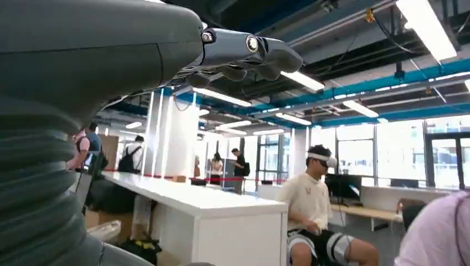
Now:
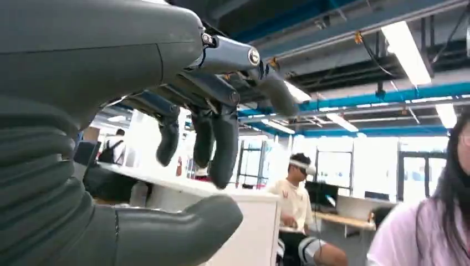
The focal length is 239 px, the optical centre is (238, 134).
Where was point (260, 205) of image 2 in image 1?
[261, 217]
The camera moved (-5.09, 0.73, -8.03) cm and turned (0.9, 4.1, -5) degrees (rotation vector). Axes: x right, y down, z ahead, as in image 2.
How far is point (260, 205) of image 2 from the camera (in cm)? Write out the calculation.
In image 1: (261, 217)
Lens distortion: small
Corrected for the turn = (261, 217) rotated by (-0.9, -4.1, 5) degrees = (236, 222)
Disparity in x = 236 − 260 = -24 px
Pixels from centre = 236 − 238 = -2 px
Depth = (focal length × move right − pixels from centre × move ahead) / disparity = (239 × (-5.09) − (-2) × (-8.03)) / (-24) = (-1216.51 − 16.06) / (-24) = -1232.57 / (-24) = 51.4 cm
